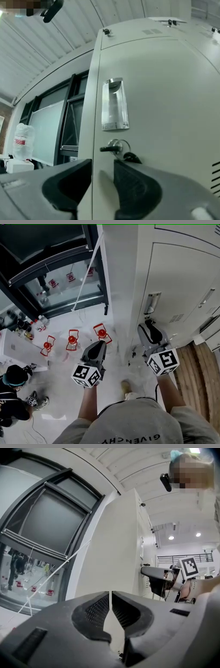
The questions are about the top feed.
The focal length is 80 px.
Q1. How wide is the recessed metal handle at (113, 105) where the fingers would close on it?
A1. 42 millimetres

Q2. Could you estimate how far the recessed metal handle at (113, 105) is from the camera?
A2. 138 millimetres

